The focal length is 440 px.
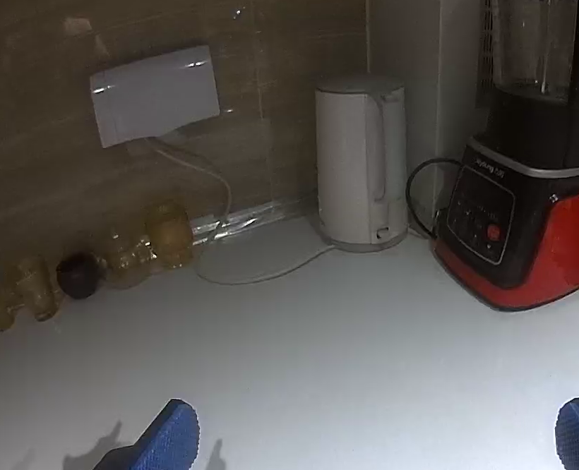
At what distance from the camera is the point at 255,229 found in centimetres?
78.7

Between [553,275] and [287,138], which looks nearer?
[553,275]

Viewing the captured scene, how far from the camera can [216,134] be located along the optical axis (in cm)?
70.1

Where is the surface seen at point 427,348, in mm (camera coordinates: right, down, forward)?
(160, 132, 480)

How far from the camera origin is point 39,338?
1.959 ft

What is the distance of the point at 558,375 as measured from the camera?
1.320 ft

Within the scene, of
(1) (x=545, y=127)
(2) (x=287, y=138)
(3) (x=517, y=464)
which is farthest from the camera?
(2) (x=287, y=138)

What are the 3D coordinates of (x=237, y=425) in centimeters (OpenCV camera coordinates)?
(-6.0, 19.5, 42.2)

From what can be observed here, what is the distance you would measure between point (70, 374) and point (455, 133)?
2.147 ft

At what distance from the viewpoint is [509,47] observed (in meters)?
0.449

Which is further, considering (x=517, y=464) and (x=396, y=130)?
(x=396, y=130)

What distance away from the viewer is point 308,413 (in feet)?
1.393

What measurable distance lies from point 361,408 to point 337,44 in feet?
1.909

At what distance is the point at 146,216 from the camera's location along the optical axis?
699mm

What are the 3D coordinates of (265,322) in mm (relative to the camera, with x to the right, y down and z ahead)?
(-33, 113, 561)

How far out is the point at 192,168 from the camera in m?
0.710

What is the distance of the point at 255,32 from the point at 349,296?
17.15 inches

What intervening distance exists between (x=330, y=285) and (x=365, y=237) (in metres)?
0.101

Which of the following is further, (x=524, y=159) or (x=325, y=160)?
(x=325, y=160)

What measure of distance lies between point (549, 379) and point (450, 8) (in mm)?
504

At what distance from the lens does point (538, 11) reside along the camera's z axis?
0.391 meters

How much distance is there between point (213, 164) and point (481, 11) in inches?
19.18

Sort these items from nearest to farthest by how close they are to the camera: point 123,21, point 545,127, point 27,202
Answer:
point 545,127
point 123,21
point 27,202
